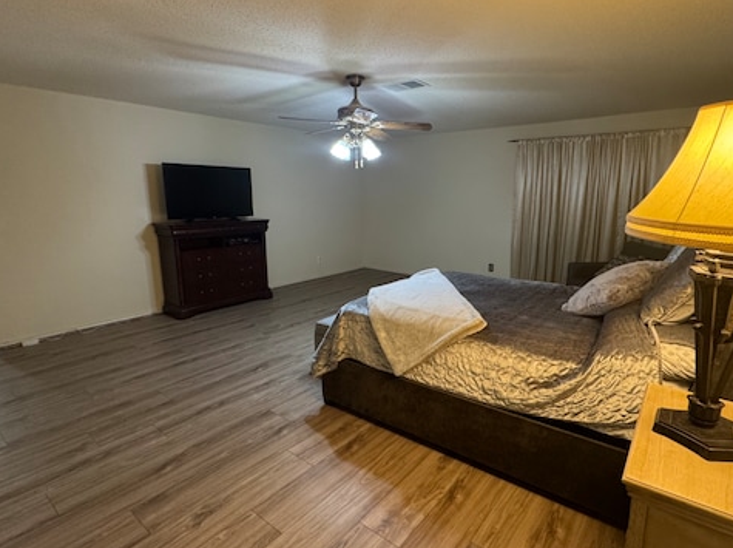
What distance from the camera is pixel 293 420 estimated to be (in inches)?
101

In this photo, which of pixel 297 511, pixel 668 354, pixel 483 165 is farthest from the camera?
pixel 483 165

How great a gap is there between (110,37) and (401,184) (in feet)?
14.5

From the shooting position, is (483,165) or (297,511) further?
(483,165)

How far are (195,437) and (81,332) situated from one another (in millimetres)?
2684

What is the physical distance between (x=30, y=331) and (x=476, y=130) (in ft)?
18.4

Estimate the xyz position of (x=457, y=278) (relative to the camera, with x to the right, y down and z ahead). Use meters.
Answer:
(0.87, 0.04, 3.50)

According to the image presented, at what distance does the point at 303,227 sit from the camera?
616 centimetres

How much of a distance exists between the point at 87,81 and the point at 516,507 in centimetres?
444

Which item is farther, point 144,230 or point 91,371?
point 144,230

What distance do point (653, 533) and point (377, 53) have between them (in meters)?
2.74

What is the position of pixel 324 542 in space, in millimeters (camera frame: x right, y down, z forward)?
(-161, 1131, 1670)

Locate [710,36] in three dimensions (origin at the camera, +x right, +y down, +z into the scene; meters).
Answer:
(2.06, -1.42, 2.05)

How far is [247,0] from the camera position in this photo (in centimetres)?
193

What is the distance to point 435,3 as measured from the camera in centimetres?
186

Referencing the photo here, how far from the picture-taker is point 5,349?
388 cm

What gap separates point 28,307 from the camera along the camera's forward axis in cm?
404

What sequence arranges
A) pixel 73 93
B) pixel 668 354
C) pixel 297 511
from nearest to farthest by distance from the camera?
pixel 668 354
pixel 297 511
pixel 73 93

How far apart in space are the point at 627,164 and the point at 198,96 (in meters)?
4.63

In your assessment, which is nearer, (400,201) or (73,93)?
(73,93)

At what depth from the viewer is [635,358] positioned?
5.08 feet

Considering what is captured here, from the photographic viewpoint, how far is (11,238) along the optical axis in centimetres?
389

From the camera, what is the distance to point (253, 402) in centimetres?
278
